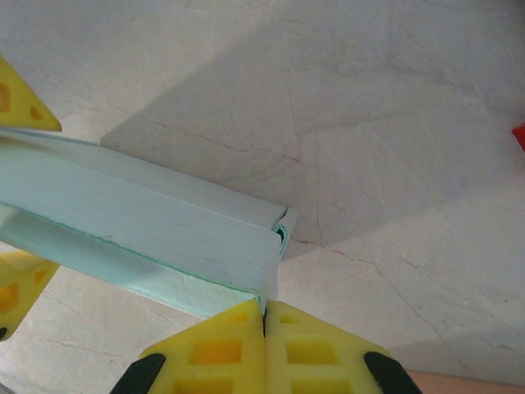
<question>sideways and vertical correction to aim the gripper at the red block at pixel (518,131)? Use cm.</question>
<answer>Lining the jaws up with the red block at pixel (518,131) requires a translation of 14.8 centimetres right and 2.5 centimetres up.</answer>
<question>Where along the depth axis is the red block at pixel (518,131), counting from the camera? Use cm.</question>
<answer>In this image, the depth of the red block at pixel (518,131) is roughly 18.5 centimetres.</answer>
